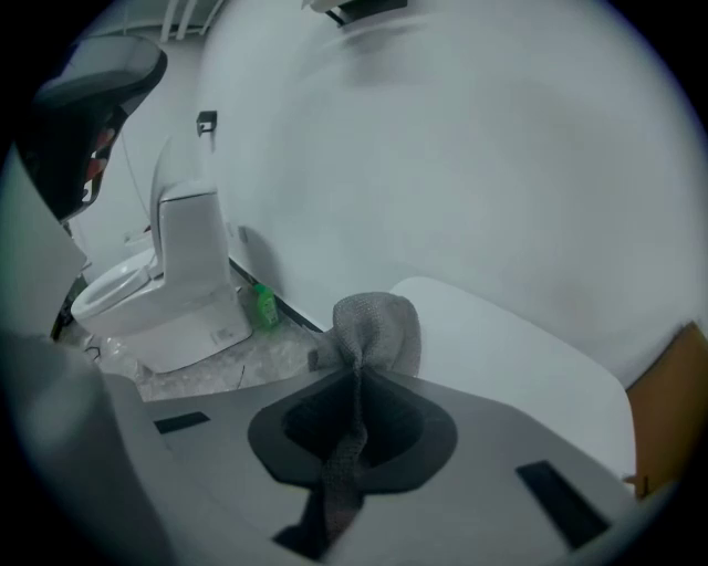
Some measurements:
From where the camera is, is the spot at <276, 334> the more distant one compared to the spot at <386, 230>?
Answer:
yep
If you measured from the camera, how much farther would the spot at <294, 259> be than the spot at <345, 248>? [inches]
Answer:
6.5 inches
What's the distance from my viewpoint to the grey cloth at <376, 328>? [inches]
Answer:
4.7 inches
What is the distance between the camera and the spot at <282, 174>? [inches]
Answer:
17.9 inches
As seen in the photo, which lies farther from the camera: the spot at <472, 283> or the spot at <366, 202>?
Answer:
the spot at <366, 202>
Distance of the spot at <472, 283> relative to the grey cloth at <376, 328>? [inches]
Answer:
10.2 inches
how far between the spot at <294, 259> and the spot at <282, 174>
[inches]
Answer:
11.7 inches
